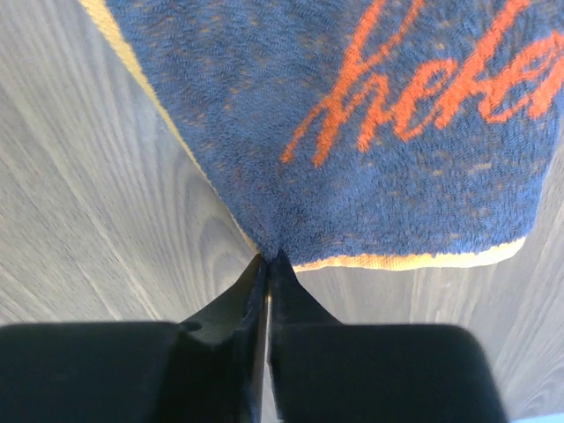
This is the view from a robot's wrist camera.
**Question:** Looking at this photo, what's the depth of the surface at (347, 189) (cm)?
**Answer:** The surface at (347, 189) is at a depth of 12.9 cm.

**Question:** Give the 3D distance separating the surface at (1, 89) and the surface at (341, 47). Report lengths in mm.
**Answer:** The vector from the surface at (1, 89) to the surface at (341, 47) has a length of 101 mm.

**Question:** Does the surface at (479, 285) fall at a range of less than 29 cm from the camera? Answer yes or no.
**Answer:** Yes

